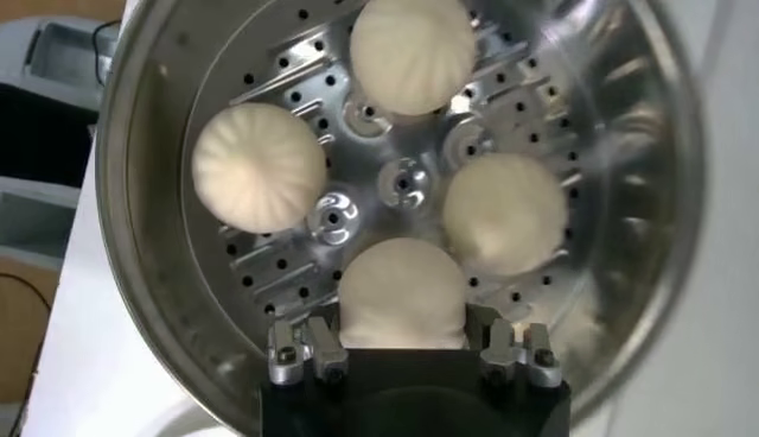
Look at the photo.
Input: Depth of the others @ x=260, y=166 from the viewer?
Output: Approximately 20.8 centimetres.
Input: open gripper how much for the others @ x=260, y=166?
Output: Approximately 7.1 centimetres.
